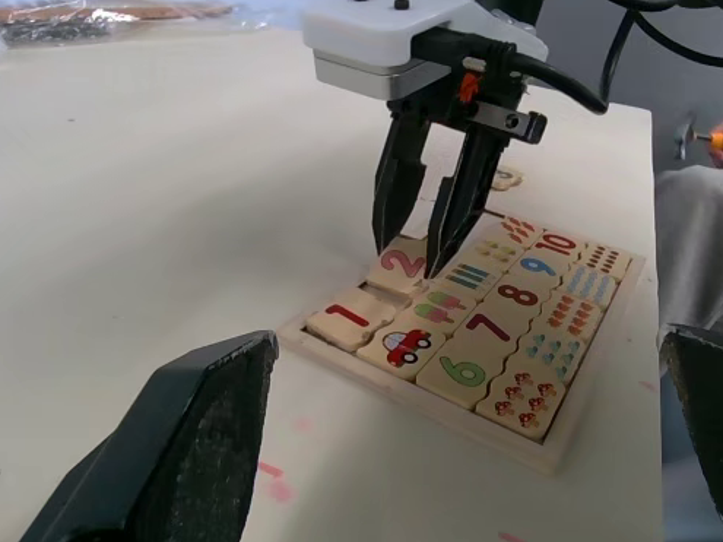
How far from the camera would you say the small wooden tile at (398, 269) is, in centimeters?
29.7
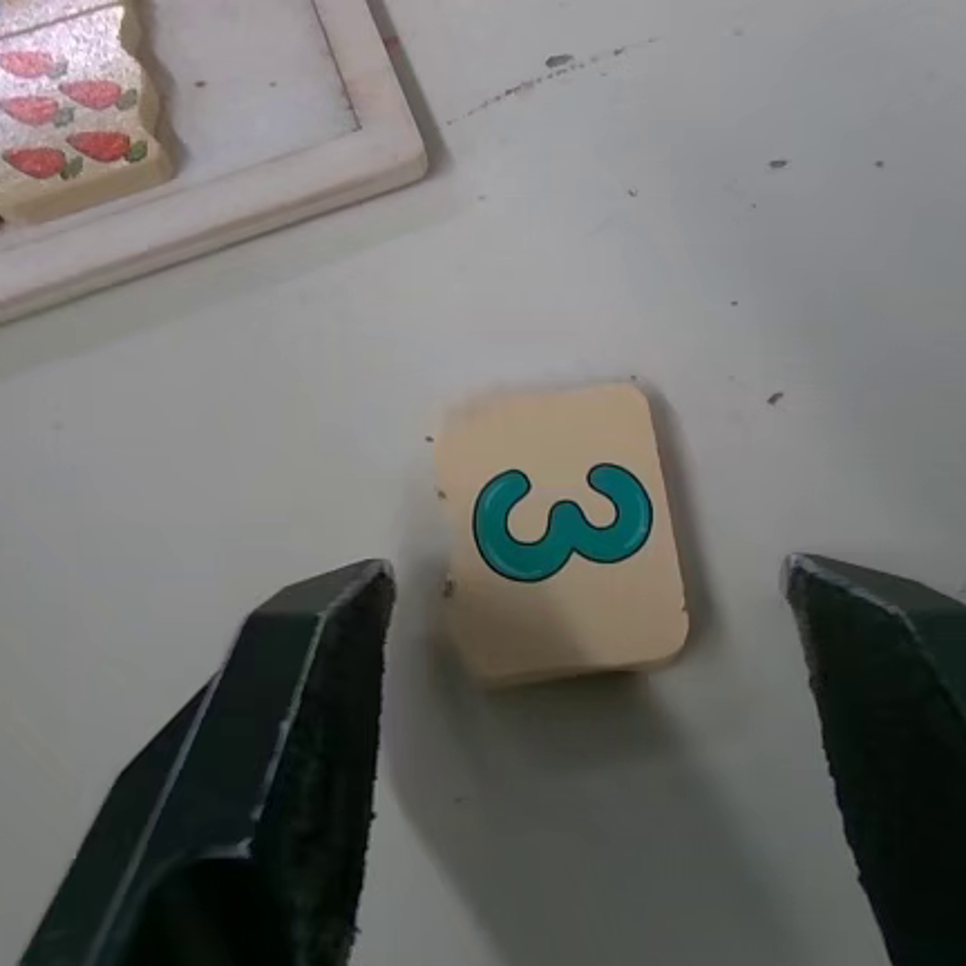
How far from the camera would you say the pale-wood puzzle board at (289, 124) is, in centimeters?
13.5
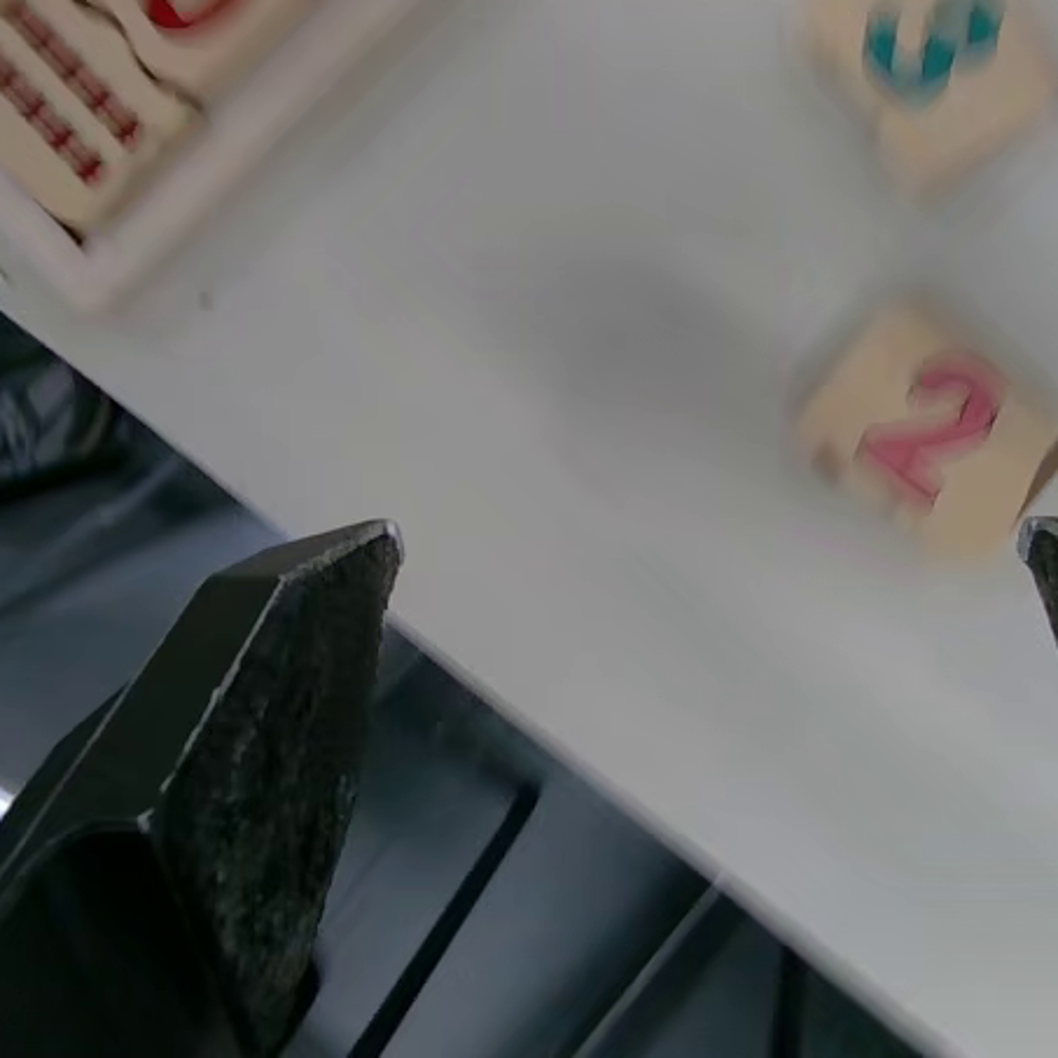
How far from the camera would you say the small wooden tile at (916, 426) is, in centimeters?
14.1
